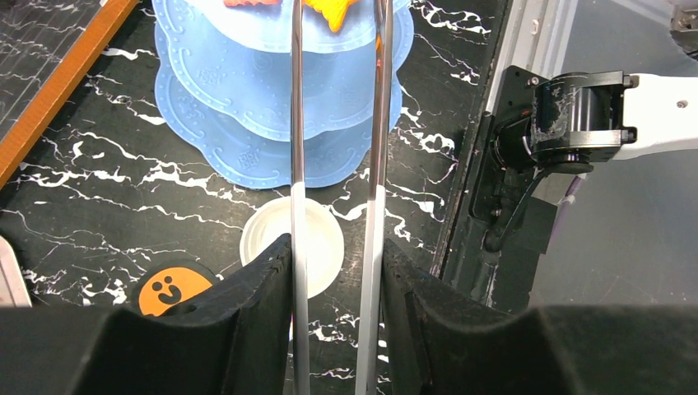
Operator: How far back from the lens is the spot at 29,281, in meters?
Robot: Estimated at 0.338 m.
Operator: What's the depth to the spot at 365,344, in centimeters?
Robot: The depth is 11.8 cm.
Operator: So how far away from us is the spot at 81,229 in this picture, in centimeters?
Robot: The spot at 81,229 sits about 34.9 cm away.
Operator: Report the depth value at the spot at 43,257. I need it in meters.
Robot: Maybe 0.341 m.
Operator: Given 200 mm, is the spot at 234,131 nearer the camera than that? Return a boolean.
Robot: False
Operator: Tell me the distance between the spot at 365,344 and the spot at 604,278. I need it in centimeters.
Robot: About 48.2 cm apart.
